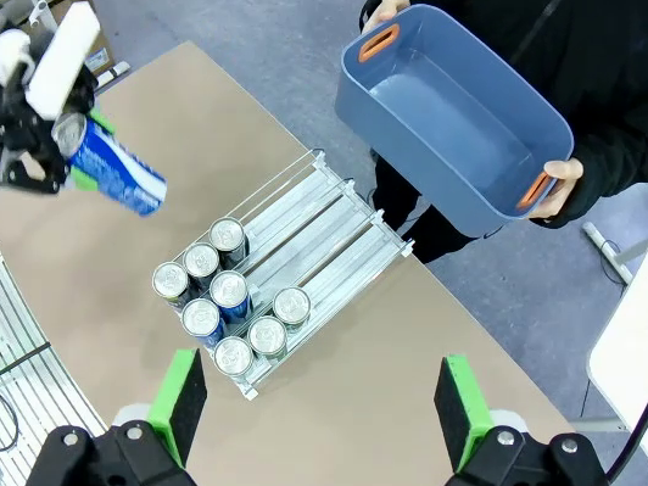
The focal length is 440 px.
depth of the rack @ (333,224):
0.772 m
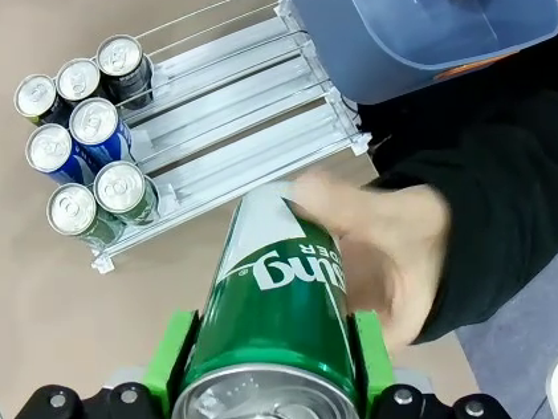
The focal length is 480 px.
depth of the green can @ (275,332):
0.110 m
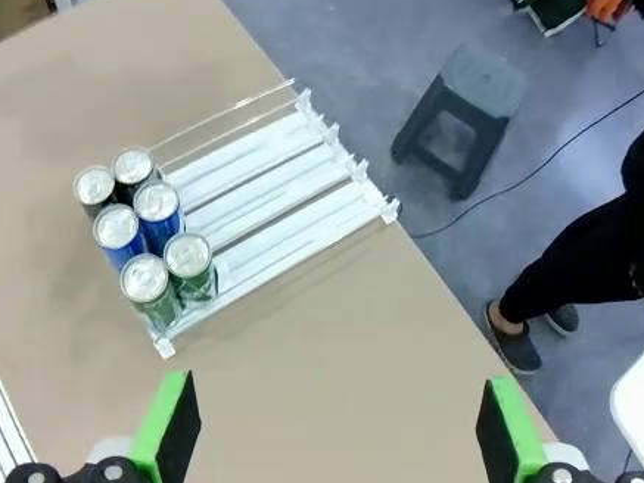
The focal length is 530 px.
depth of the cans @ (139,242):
0.579 m
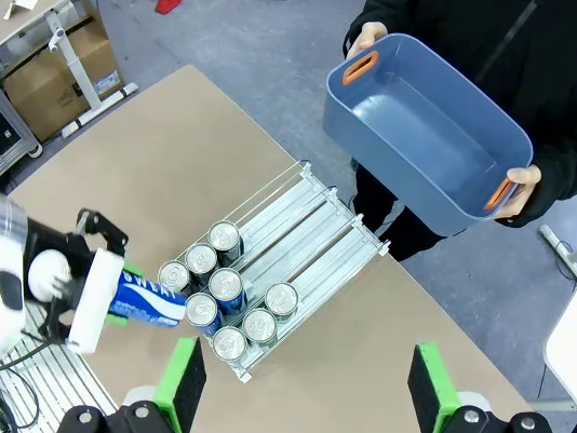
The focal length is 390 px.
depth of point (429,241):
1.090 m
